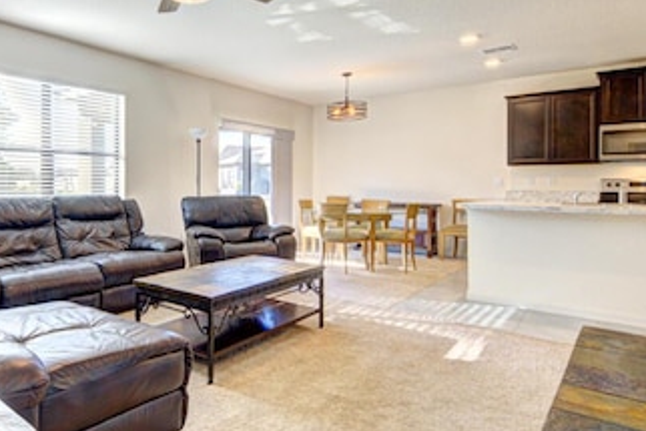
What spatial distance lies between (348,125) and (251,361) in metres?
6.06

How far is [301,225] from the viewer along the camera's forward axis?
7774mm

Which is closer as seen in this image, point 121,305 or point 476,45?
point 121,305

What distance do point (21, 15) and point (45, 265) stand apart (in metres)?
2.14

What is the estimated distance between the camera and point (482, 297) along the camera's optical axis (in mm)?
5203

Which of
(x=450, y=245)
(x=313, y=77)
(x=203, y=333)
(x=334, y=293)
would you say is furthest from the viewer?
(x=450, y=245)

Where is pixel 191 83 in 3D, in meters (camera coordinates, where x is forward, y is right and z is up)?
(5.83, -1.74, 1.74)

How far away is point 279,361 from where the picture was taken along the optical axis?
125 inches

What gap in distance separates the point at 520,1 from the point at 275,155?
14.9 ft

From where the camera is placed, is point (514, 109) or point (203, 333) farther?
point (514, 109)

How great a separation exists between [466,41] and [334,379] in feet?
12.2

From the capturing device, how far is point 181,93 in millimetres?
5677

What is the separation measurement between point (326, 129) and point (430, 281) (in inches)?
148

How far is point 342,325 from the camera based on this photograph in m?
4.06

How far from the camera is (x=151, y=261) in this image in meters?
3.96

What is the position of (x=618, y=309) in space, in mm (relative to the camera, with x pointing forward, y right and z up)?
(4857, 2321, -737)

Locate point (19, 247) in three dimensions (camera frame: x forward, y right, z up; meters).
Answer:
(3.43, -2.50, -0.28)

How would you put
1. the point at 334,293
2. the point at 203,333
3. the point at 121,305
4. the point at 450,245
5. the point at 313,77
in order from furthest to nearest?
the point at 450,245, the point at 313,77, the point at 334,293, the point at 121,305, the point at 203,333

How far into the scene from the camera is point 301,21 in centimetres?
411

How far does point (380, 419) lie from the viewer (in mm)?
2598

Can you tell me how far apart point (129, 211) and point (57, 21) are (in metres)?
1.95

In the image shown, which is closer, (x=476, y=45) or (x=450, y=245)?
(x=476, y=45)

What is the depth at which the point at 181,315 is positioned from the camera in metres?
3.70
